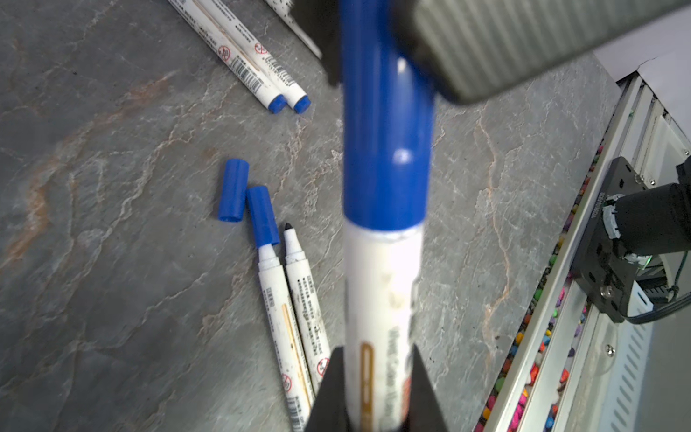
The distance between the camera and the uncapped pen @ [301, 293] comes out to 0.188 m.
The distance between the camera and the spot at pixel [464, 353] comes out to 0.233 m.
The distance between the camera and the loose cap @ [233, 191] comes out to 0.186 m.
The distance between the camera and the spot at pixel [610, 270] comes out to 0.299 m.
The distance between the camera and the blue pen cap @ [384, 104] comes out to 0.038 m.
The distance between the camera and the capped pen @ [274, 279] comes out to 0.184 m.
The Euclidean distance from the uncapped pen @ [301, 293] to the spot at pixel [23, 382] measures 0.121 m.
